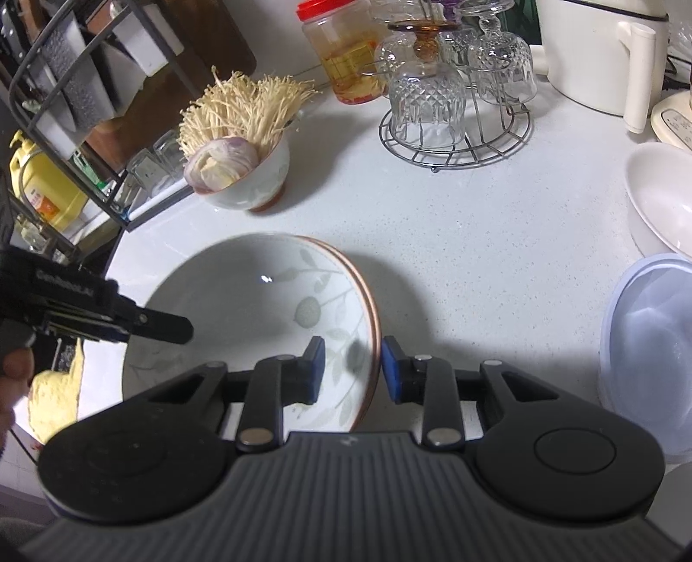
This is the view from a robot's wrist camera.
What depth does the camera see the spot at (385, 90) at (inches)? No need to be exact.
Approximately 16 inches.
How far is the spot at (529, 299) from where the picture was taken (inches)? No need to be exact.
The camera is 7 inches from the spot at (529, 299).
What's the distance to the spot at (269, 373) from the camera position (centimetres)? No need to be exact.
9 centimetres, roughly.
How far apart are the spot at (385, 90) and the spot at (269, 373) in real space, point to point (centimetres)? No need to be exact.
About 42 centimetres, straight-line.
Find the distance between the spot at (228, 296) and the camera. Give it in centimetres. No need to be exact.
22 centimetres.
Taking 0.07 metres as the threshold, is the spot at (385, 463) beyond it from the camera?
no
